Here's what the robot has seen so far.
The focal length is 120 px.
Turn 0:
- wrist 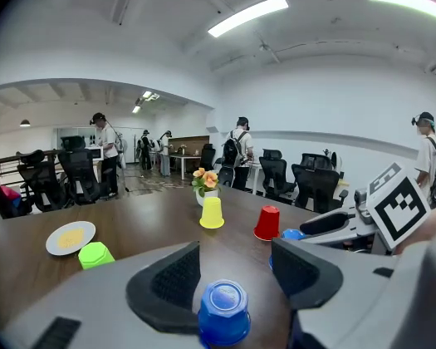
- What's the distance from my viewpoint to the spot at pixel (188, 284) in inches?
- 2.7 in.
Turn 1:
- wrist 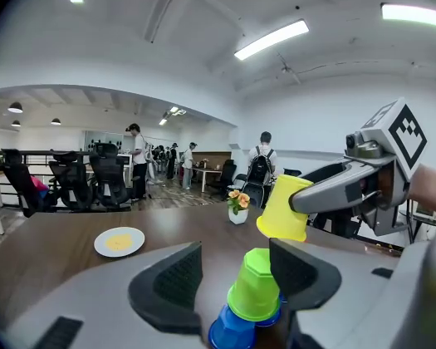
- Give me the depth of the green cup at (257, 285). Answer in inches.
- 4.1 in.
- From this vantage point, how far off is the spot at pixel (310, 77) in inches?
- 69.9 in.
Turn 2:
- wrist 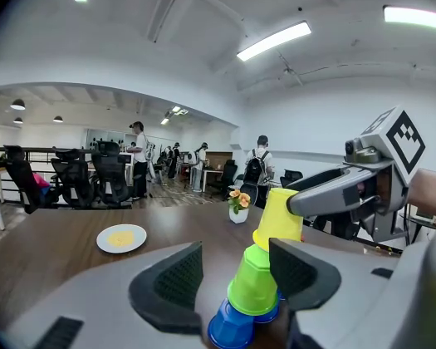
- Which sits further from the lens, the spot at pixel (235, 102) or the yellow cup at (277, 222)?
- The spot at pixel (235, 102).
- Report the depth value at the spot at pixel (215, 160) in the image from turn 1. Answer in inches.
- 176.4 in.
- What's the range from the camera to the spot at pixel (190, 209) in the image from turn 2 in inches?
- 25.7 in.
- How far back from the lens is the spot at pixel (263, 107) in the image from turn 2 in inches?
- 113.4 in.
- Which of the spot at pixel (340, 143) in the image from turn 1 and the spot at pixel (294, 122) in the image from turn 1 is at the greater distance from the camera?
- The spot at pixel (294, 122) in the image from turn 1.
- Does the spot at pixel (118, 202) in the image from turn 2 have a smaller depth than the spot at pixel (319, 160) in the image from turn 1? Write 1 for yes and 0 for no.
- 1
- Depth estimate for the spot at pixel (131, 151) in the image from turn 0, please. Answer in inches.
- 194.9 in.
